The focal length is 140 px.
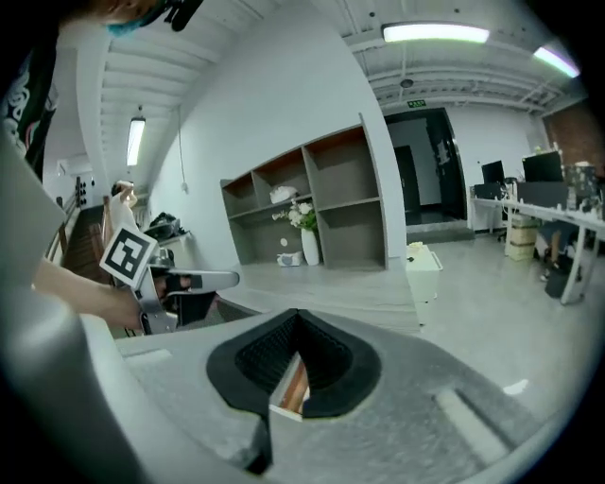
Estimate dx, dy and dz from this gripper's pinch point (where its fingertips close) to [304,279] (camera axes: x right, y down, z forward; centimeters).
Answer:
(2.5, 10.7, 47.2)

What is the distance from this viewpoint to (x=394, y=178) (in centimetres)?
49.8

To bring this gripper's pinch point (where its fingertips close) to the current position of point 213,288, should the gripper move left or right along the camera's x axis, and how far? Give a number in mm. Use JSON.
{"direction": "left", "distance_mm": 116}

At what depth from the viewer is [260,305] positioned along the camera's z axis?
1.464ft

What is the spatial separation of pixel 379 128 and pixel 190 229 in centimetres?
204.1

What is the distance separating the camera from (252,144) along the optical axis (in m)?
0.768

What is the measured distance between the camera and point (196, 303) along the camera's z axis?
0.180m

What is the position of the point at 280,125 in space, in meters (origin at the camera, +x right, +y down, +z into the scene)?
(-0.110, -0.629, 0.653)

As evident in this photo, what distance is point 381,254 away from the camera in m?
0.599

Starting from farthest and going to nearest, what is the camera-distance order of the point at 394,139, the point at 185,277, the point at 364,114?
1. the point at 394,139
2. the point at 364,114
3. the point at 185,277

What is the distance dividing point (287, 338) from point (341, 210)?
0.620 meters

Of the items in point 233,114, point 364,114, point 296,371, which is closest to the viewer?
point 296,371

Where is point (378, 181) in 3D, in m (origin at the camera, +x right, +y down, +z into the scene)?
(0.271, -0.204, 0.441)

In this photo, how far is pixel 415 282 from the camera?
754 millimetres

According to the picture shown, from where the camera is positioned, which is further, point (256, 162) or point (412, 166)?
point (412, 166)

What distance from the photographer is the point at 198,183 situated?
3.930 ft

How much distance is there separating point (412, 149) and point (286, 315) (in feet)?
14.211

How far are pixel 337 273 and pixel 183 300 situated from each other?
514mm

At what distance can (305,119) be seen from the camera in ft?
1.921

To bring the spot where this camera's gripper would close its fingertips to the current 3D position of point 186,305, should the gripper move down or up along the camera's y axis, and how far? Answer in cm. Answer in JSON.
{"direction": "down", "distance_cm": 4.6}

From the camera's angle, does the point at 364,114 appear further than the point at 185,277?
Yes

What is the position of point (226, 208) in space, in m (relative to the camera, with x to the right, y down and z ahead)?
(-0.487, -0.212, 0.868)

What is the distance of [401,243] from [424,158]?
3.794 metres

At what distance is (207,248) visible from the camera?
1.395 m

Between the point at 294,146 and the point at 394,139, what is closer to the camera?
the point at 294,146

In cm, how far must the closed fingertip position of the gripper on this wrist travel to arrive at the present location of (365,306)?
32.5

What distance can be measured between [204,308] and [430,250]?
2872mm
